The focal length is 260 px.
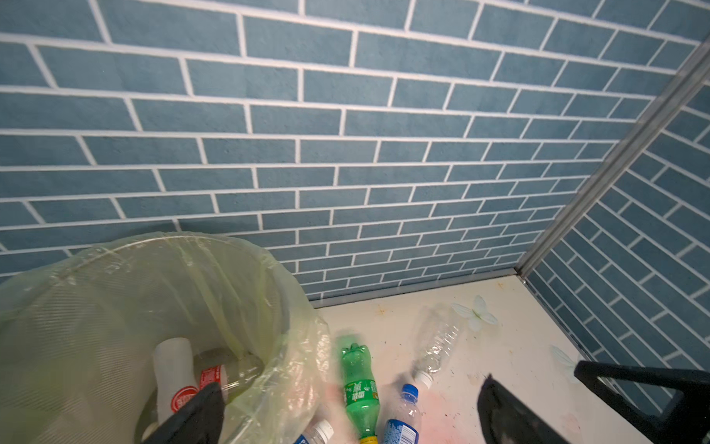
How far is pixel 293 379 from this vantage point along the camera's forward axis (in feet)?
0.762

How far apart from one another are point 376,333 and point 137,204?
49.7cm

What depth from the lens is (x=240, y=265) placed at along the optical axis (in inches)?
13.40

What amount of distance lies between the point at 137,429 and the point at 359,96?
0.578 metres

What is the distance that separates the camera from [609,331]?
2.085ft

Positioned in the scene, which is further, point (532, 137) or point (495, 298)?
point (495, 298)

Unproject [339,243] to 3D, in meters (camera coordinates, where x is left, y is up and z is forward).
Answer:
(0.033, -0.045, 0.541)

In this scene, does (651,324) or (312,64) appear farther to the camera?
(651,324)

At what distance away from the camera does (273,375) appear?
8.73 inches

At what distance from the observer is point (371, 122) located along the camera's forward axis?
1.289ft

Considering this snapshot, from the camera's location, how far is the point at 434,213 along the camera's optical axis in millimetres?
563

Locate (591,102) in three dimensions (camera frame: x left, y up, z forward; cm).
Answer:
(-42.6, 19.9, 49.6)

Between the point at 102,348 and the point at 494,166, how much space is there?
0.682 metres

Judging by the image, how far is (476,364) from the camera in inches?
22.36

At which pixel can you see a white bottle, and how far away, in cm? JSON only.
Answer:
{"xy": [173, 373], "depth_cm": 36.6}

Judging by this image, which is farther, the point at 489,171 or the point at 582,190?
the point at 582,190

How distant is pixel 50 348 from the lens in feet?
0.848

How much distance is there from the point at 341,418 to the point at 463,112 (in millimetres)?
535

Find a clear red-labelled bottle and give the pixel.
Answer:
(229, 372)
